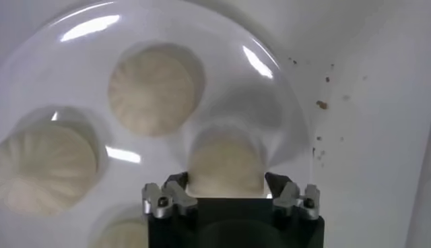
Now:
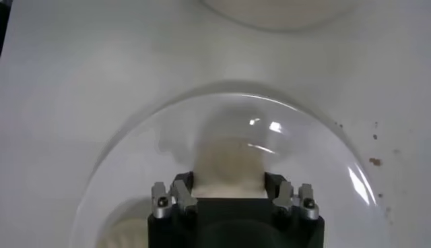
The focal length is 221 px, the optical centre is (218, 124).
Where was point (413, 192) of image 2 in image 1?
[351, 140]
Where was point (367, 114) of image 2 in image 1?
[325, 55]
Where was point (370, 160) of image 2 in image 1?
[317, 102]
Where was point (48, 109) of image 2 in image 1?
out of view
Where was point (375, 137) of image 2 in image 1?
[327, 79]
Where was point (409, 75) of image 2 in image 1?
[380, 18]
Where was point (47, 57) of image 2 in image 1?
out of view
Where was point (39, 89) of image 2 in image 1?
out of view
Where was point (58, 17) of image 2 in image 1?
out of view
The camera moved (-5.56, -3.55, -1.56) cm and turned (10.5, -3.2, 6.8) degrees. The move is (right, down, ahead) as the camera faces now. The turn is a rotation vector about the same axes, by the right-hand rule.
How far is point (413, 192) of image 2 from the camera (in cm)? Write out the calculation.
Match in image 1: (351, 140)
Lens distortion: small
Corrected for the turn = (351, 140) rotated by (-10.5, 3.2, -6.8) degrees = (376, 165)
Shift in x = 376 − 413 = -37 px
Pixels from centre = 376 − 218 = 158 px
Depth = (focal length × move right − pixels from centre × move ahead) / shift = (221 × (-5.56) − 158 × (-1.56)) / (-37) = (-1228.76 − (-246.48)) / (-37) = -982.28 / (-37) = 26.5 cm
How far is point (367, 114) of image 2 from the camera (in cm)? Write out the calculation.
Match in image 1: (325, 55)
Lens distortion: small
Corrected for the turn = (325, 55) rotated by (-10.5, 3.2, -6.8) degrees = (329, 84)
Shift in x = 329 − 367 = -38 px
Pixels from centre = 329 − 218 = 111 px
Depth = (focal length × move right − pixels from centre × move ahead) / shift = (221 × (-5.56) − 111 × (-1.56)) / (-38) = (-1228.76 − (-173.16)) / (-38) = -1055.6 / (-38) = 27.8 cm
